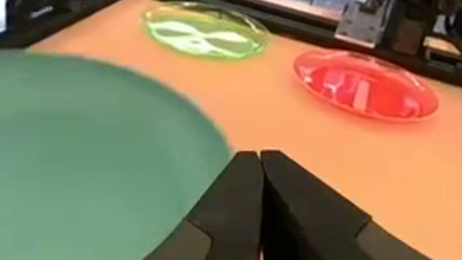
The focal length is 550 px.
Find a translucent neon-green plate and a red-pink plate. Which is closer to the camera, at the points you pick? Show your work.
Translucent neon-green plate: pixel (205, 31), depth ~ 64.5 cm
Red-pink plate: pixel (355, 81), depth ~ 58.4 cm
Compare the depths: 58.4 < 64.5
Closer: red-pink plate
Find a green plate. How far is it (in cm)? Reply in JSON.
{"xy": [10, 165], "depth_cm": 35.4}
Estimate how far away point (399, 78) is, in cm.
60.3
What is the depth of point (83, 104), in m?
0.397
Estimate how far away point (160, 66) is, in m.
0.550
